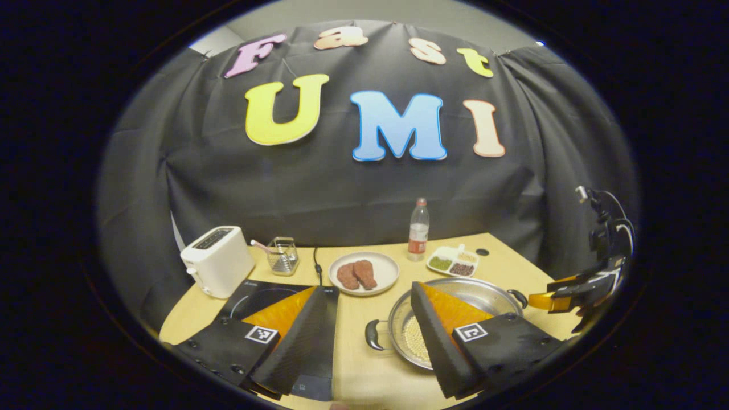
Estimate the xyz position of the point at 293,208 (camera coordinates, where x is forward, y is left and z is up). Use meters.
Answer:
(0.646, 0.265, -0.008)

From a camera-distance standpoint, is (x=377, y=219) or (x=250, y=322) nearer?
(x=250, y=322)

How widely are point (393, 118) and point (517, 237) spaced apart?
36.70 inches

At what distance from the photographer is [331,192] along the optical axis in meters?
0.636

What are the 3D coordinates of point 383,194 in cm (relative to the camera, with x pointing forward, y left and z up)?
(65.1, -6.8, 5.1)

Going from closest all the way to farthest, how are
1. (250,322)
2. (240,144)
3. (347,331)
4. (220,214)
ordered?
(250,322) → (347,331) → (240,144) → (220,214)

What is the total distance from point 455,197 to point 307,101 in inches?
27.55

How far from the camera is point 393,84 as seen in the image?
1.766 feet

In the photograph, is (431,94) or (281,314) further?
(431,94)

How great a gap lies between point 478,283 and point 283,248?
0.608 meters

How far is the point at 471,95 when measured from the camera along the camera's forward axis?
548 millimetres

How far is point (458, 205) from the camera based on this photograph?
0.669 metres

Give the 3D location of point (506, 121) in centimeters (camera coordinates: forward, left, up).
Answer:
(56.4, -66.9, 46.0)

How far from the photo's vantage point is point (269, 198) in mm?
623

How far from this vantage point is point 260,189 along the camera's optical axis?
23.93 inches

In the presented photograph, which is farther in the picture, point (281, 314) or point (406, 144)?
point (406, 144)

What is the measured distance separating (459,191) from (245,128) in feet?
2.900

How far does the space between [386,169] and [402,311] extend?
50.0cm

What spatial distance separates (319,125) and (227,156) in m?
0.397

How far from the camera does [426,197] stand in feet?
2.158

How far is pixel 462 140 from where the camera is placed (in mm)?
593

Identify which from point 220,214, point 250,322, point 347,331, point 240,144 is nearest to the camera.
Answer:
point 250,322

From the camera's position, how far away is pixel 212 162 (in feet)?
1.766
